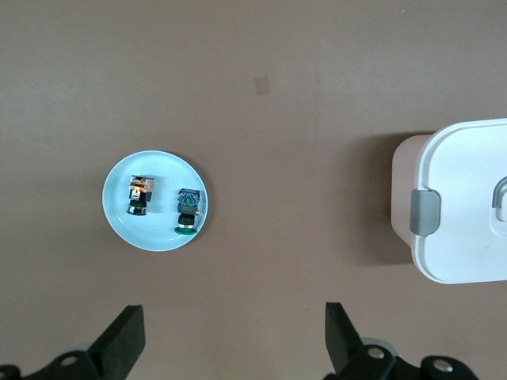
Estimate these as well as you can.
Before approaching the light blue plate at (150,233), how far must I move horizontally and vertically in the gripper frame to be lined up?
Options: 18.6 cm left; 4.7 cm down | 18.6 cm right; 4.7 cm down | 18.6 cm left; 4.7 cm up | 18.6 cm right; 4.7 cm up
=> 18.6 cm left; 4.7 cm down
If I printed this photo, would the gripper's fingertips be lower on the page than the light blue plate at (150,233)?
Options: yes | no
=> yes
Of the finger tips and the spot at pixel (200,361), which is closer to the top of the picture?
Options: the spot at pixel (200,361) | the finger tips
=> the finger tips
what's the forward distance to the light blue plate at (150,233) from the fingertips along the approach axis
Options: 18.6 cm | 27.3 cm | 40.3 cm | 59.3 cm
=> 40.3 cm
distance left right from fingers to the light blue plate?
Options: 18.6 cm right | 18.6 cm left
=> 18.6 cm left
